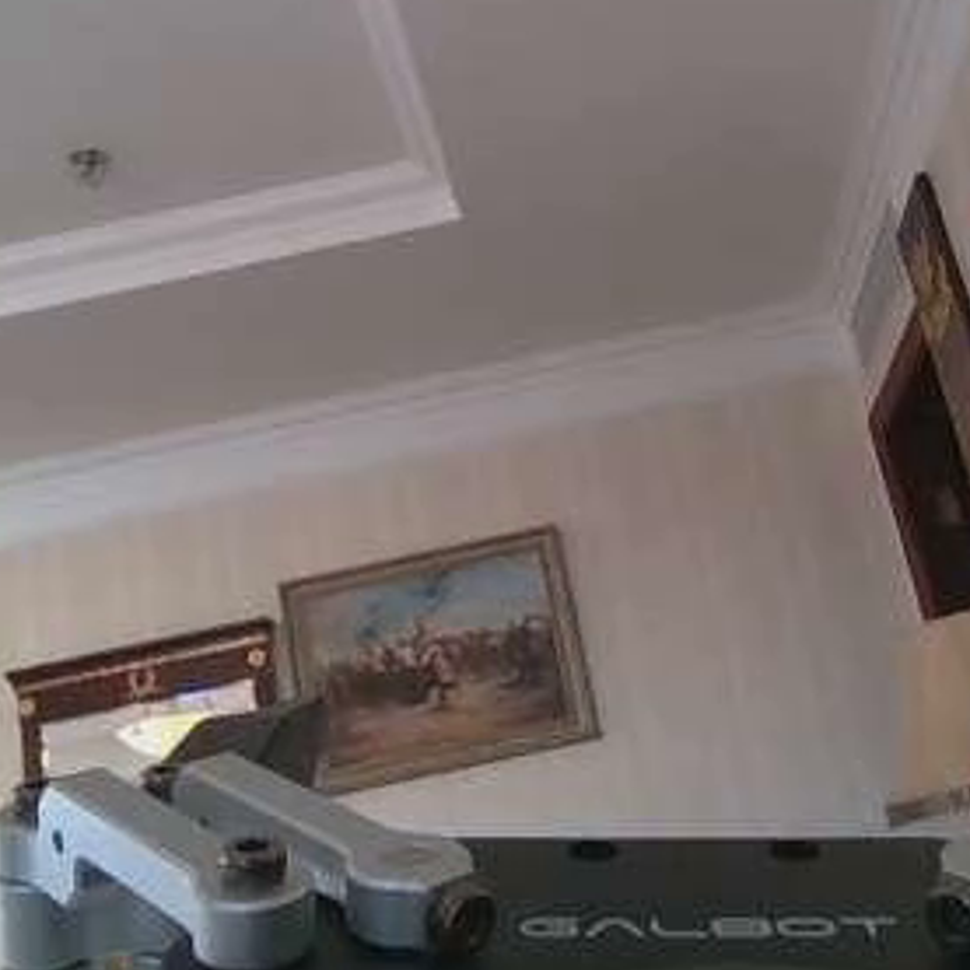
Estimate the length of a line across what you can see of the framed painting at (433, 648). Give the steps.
Actual span ≈ 57.6 cm
Edge pixels: (414, 558), (458, 763)
Apparent span = √((458 - 414)² + (763 - 558)²) = 210 px
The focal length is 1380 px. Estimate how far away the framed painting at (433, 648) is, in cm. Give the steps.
Depth = focal length · actual span / apparent span = 1380 · 57.6 / 210 = 378.5 cm
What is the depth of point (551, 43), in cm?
260.6
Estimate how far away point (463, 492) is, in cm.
392.3
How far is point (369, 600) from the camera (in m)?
3.823
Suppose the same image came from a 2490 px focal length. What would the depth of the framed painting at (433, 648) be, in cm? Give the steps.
Depth = focal length · actual span / apparent span = 2490 · 57.6 / 210 = 683.0 cm
